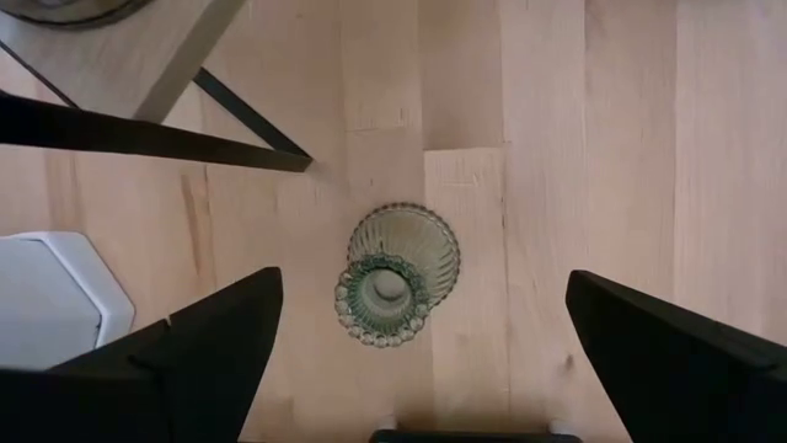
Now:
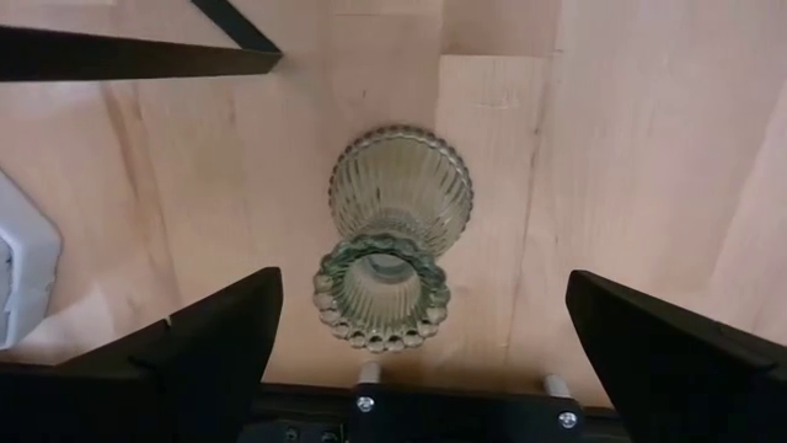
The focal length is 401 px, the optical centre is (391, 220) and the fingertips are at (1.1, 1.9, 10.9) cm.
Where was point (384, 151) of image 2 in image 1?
[387, 219]
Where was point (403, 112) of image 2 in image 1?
[401, 193]
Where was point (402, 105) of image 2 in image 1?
[399, 188]
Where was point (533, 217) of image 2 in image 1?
[511, 269]
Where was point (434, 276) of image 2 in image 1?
[421, 287]
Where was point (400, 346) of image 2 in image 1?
[397, 340]
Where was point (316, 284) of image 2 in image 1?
[336, 293]
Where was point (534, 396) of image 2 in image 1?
[538, 435]
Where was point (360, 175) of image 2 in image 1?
[369, 237]
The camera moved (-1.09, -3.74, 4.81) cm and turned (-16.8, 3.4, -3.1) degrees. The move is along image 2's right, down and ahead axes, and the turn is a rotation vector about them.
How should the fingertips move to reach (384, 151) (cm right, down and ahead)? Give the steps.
In image 1: (387, 219)
Lens distortion: small
Without the rotation = (387, 219) rotated by (16.8, -3.4, 3.1) degrees = (366, 97)
Shift in y = 97 − 151 = -54 px
Pixels from centre = 97 − 220 = -123 px
Depth = (focal length × move down − pixels from centre × move ahead) / shift = (401 × (-3.74) − (-123) × 4.81) / (-54) = (-1499.74 − (-591.63)) / (-54) = -908.11 / (-54) = 16.8 cm
Right of the camera = (x − centre x) × depth / focal length = (384 − 391) × 16.8 / 401 = -0.3 cm
Down from the camera = (y − centre y) × depth / focal length = (151 − 220) × 16.8 / 401 = -2.9 cm
From the fingertips = (right, down, depth) − fingertips = (-0.3, -2.9, 16.8) − (1.1, 1.9, 10.9) = (-1.4, -4.8, 5.9) cm
Is that point where the fingertips would close? no
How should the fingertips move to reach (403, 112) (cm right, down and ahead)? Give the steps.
In image 1: (401, 193)
Lens distortion: small
Without the rotation = (401, 193) rotated by (16.8, -3.4, 3.1) degrees = (382, 69)
Shift in y = 69 − 112 = -43 px
Pixels from centre = 69 − 220 = -151 px
Depth = (focal length × move down − pixels from centre × move ahead) / shift = (401 × (-3.74) − (-151) × 4.81) / (-43) = (-1499.74 − (-726.31)) / (-43) = -773.43 / (-43) = 18.0 cm
Right of the camera = (x − centre x) × depth / focal length = (403 − 391) × 18.0 / 401 = 0.5 cm
Down from the camera = (y − centre y) × depth / focal length = (112 − 220) × 18.0 / 401 = -4.8 cm
From the fingertips = (right, down, depth) − fingertips = (0.5, -4.8, 18.0) − (1.1, 1.9, 10.9) = (-0.6, -6.7, 7.1) cm
Is that point where the fingertips would close? no
